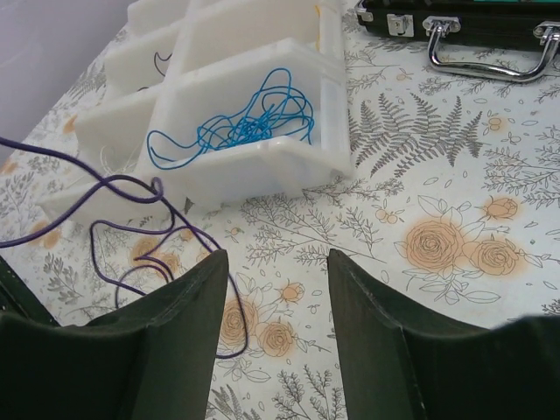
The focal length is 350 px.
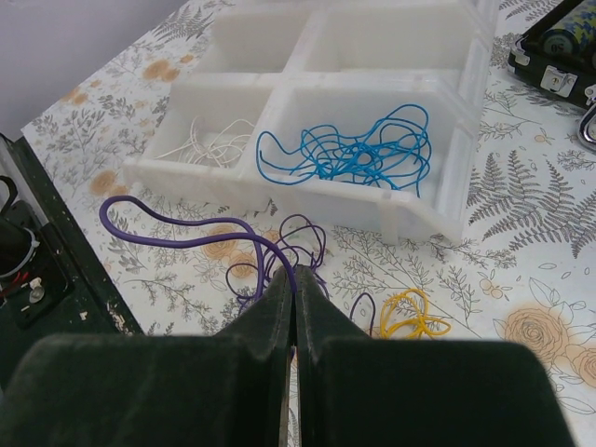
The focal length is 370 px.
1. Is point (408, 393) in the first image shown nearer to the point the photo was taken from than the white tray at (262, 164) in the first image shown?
Yes.
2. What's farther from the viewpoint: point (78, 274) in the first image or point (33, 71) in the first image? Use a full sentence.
Of the pair point (78, 274) in the first image and point (33, 71) in the first image, the one farther out is point (33, 71) in the first image.
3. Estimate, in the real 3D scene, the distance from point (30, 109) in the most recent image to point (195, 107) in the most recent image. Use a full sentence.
The actual distance between point (30, 109) in the most recent image and point (195, 107) in the most recent image is close to 42.3 cm.
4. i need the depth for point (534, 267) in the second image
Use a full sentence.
The camera's distance to point (534, 267) in the second image comes out to 29.0 cm.
